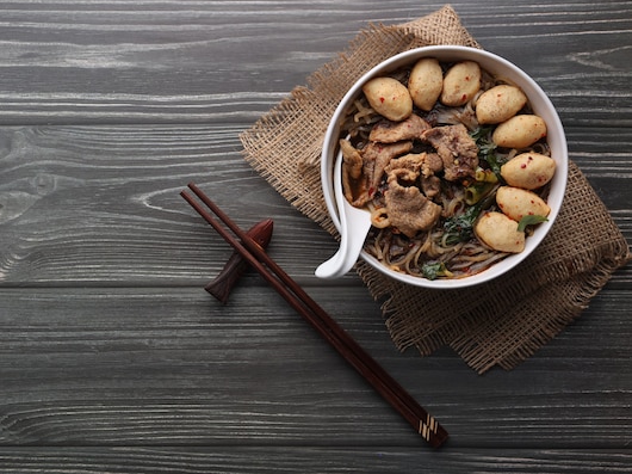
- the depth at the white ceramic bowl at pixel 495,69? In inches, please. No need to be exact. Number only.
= 25
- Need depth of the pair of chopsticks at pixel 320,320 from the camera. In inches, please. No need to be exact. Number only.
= 27
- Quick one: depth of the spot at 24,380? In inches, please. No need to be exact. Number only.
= 28
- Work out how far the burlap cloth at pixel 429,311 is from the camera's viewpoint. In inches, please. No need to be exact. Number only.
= 27
